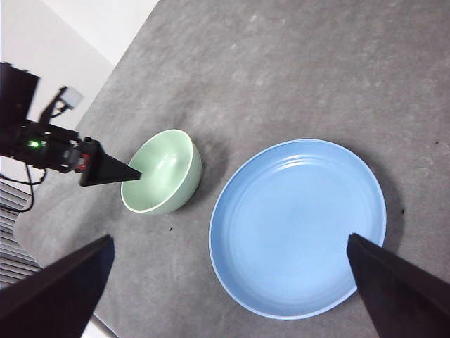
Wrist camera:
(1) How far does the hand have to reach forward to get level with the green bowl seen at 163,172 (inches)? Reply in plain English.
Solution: Looks like 15.3 inches.
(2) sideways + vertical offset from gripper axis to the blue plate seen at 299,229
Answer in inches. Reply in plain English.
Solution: Move 3.0 inches to the right and 4.6 inches down.
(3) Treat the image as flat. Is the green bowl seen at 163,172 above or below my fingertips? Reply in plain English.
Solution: The green bowl seen at 163,172 appears above the fingertips in the image.
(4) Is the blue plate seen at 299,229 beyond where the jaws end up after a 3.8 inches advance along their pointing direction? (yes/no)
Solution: Yes.
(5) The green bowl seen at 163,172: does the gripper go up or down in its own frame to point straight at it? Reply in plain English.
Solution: The gripper should go down.
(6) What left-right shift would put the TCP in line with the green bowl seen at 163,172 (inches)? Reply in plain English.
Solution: Maybe 4.4 inches to the left.
